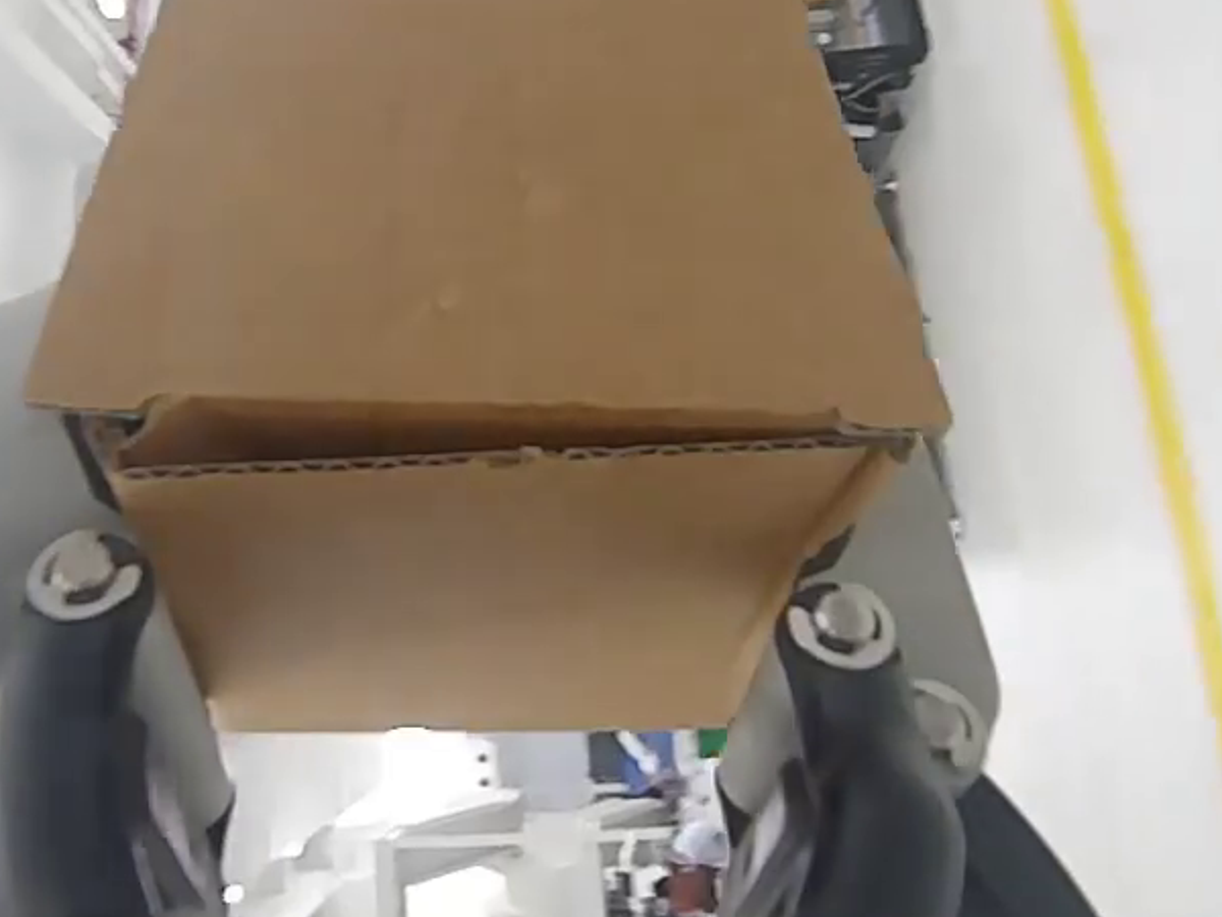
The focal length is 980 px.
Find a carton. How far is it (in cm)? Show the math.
Pixel: (500, 241)
Opposite edges: (43, 330), (923, 330)
Size in pixels = 923 - 43 = 880 px
Physical size ~ 8.3 cm
Depth = focal length * physical size / size in pixels = 980 * 8.3 / 880 = 9.2 cm
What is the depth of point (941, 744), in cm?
8.7
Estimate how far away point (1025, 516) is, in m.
2.46
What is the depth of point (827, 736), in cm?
8.4
